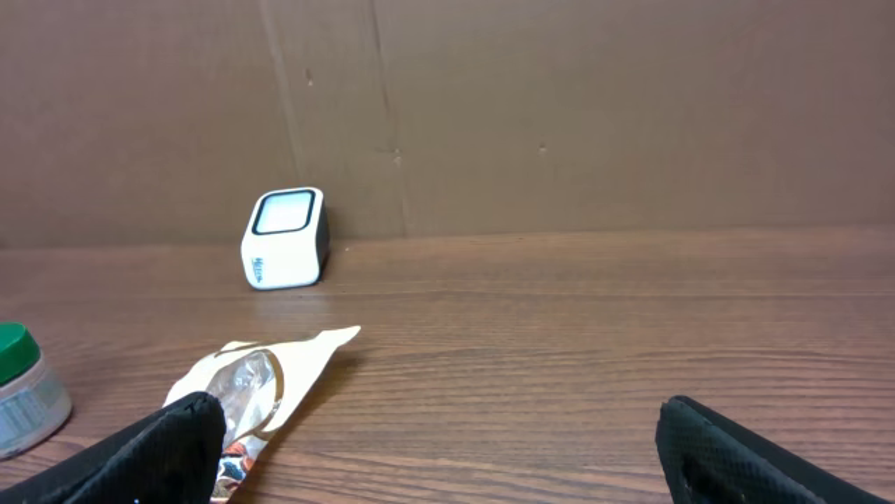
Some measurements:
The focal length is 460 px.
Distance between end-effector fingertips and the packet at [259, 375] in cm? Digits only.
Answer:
28.5
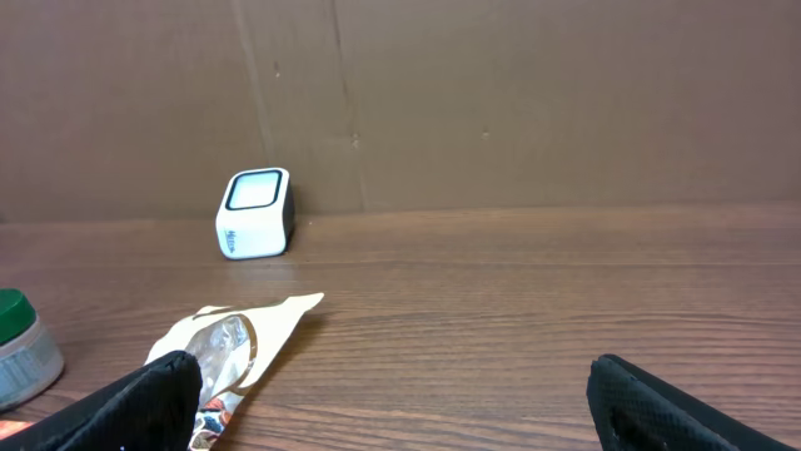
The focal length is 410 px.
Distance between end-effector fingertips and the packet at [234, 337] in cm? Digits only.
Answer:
28.7
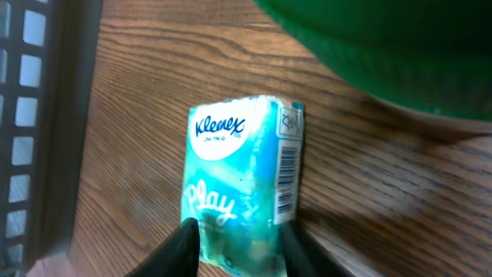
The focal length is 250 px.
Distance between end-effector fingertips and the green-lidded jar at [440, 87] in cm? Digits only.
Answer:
7.9
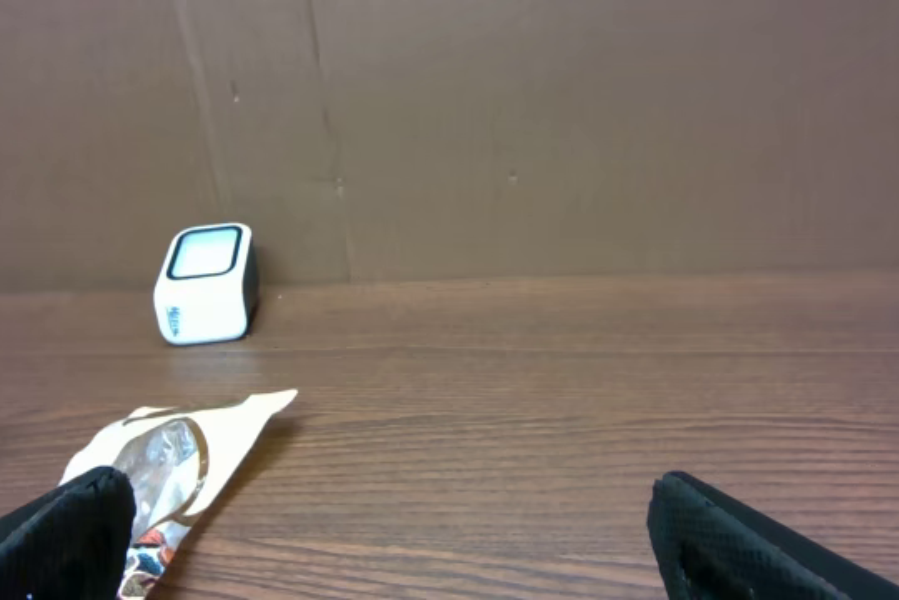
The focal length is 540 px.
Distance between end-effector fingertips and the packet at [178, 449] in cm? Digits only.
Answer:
28.3
